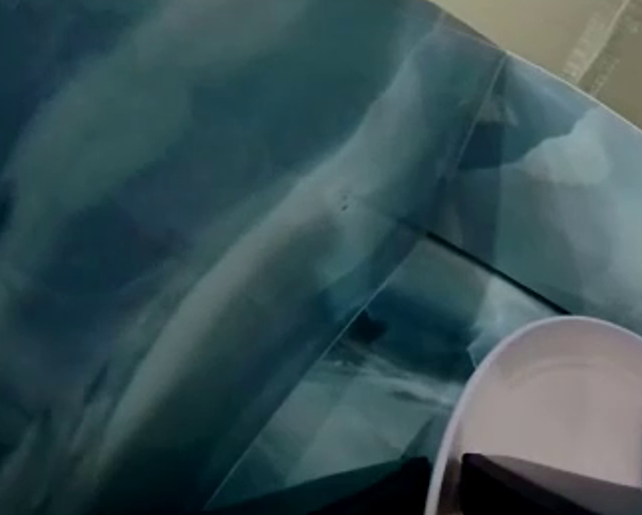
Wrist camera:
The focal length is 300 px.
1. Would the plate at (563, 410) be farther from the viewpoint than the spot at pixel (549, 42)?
no
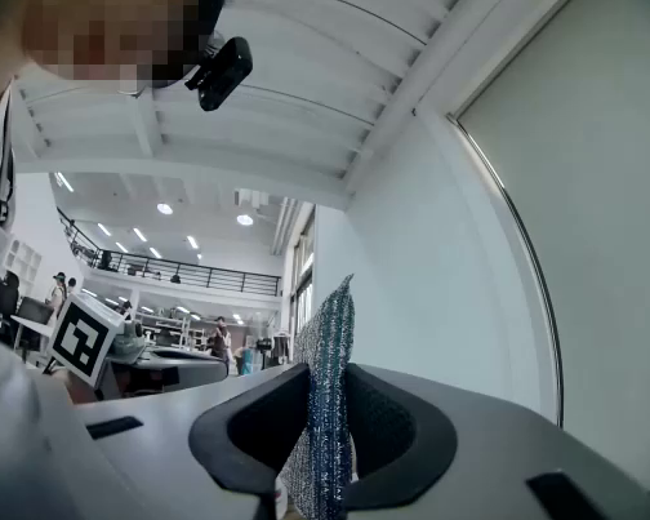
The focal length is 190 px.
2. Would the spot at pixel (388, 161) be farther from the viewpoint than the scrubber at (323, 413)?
yes
